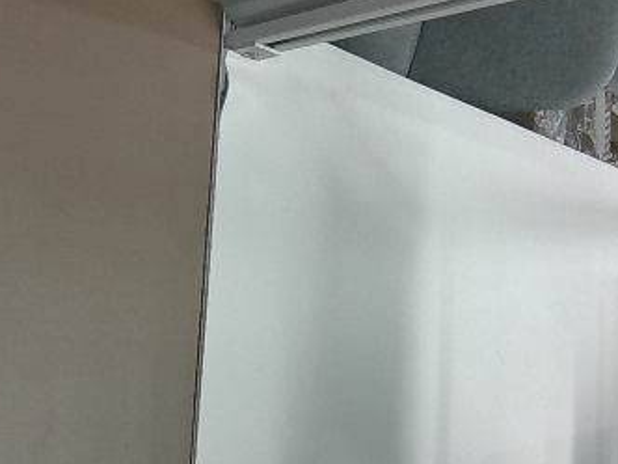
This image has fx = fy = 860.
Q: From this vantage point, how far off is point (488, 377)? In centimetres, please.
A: 76.8
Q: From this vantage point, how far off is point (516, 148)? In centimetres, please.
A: 84.0
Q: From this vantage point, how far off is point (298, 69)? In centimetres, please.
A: 60.3
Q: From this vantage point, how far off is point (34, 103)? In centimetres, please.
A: 43.5
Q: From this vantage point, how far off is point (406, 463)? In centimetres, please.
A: 66.8
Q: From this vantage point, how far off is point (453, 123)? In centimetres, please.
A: 75.9
